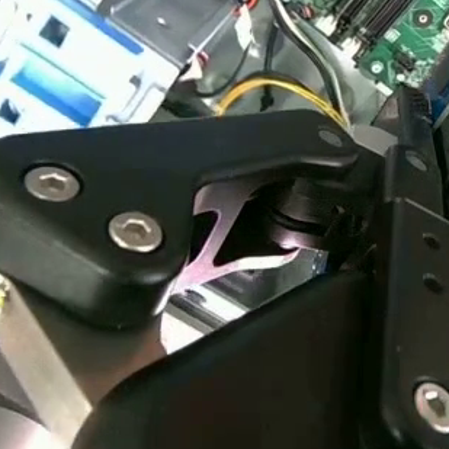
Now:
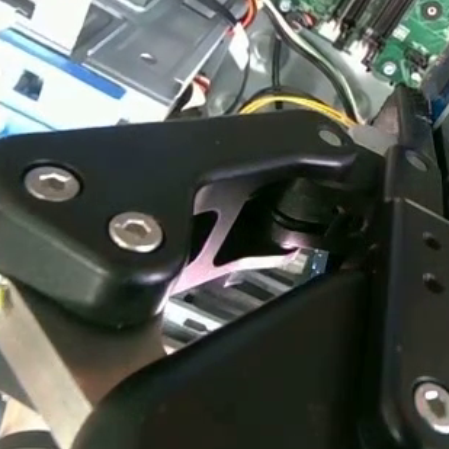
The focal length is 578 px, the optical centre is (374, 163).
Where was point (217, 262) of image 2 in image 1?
on the gripper
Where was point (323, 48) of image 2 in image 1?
[317, 41]
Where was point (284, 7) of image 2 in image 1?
out of view
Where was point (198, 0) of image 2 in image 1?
out of view
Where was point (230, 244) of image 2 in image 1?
on the gripper
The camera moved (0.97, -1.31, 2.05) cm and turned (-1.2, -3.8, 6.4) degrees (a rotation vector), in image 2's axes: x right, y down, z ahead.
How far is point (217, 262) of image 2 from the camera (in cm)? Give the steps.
Same point in image 1: it moves with the camera, so can't triangulate
Depth ≈ 10.3 cm
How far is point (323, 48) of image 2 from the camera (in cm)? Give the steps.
Same point in image 1: (317, 41)
Lens distortion: small
Corrected for the turn = (317, 41) rotated by (1.2, 3.8, -6.4) degrees = (341, 34)
Shift in x = 341 - 323 = 18 px
Pixels from centre = 341 - 374 = -33 px
Depth = (focal length * move right - pixels from centre * move ahead) / shift = (578 * 0.97 - (-33) * 2.05) / 18 = (560.66 - (-67.65)) / 18 = 628.31 / 18 = 34.9 cm
